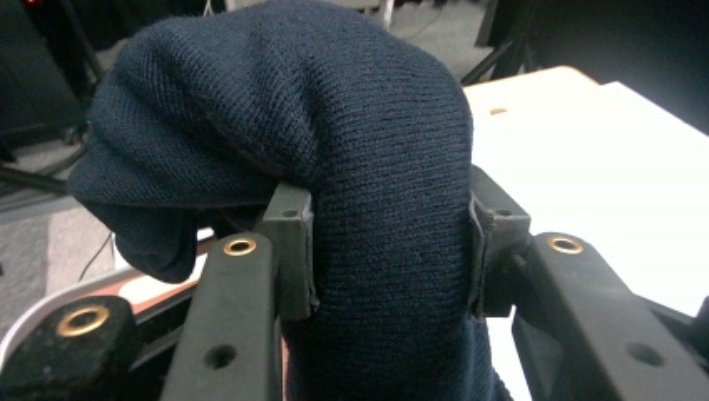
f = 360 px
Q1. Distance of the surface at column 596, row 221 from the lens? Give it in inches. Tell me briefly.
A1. Estimated at 17.0 in.

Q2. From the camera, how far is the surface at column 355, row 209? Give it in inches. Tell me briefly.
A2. Around 3.3 in.

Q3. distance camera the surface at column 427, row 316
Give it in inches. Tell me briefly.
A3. I'd estimate 3.4 in.

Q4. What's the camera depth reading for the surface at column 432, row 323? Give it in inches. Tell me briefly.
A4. Estimated at 3.4 in.

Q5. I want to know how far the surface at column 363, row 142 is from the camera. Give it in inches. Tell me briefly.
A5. 3.3 in or so.

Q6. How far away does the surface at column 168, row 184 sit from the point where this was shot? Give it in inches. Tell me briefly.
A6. It's 3.8 in away.

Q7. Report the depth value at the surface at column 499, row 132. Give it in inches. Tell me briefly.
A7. The surface at column 499, row 132 sits about 20.5 in away.

